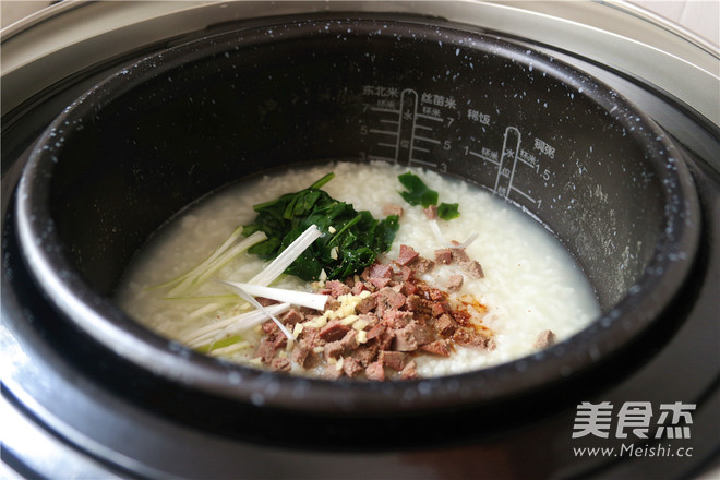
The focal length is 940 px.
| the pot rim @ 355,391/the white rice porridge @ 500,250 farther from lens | the white rice porridge |
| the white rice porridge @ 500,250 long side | 19.0 centimetres |
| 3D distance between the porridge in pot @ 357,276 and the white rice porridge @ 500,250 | 6.5 centimetres |
